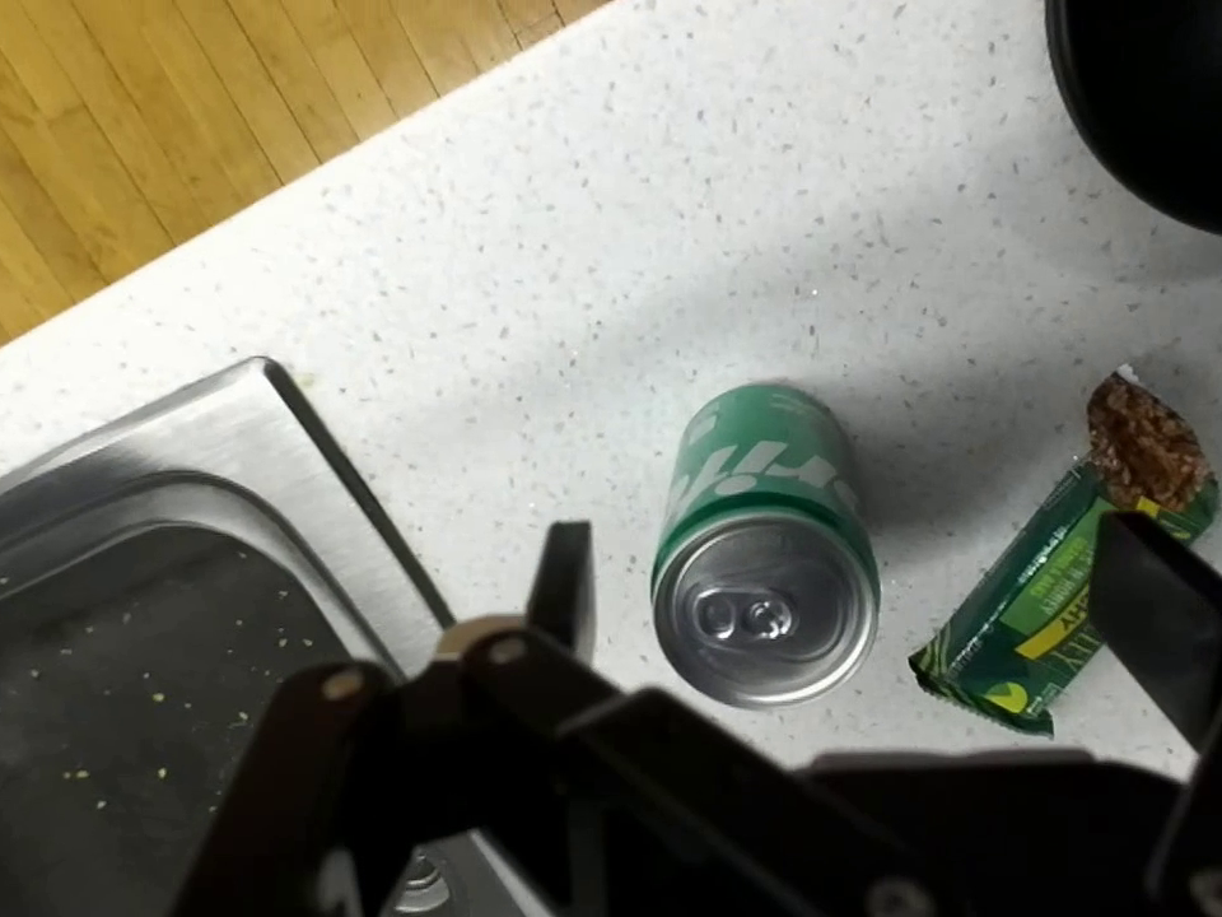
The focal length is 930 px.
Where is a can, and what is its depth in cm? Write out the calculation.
Position in the image: (765, 581)
Endpoints: (658, 546), (870, 546)
Size in pixels = 870 − 658 = 212 px
Actual size ≈ 5.2 cm
Depth = focal length × actual size ÷ size in pixels = 930 × 5.2 ÷ 212 = 22.8 cm
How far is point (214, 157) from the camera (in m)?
1.180
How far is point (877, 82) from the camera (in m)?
0.275
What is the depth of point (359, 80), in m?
1.131
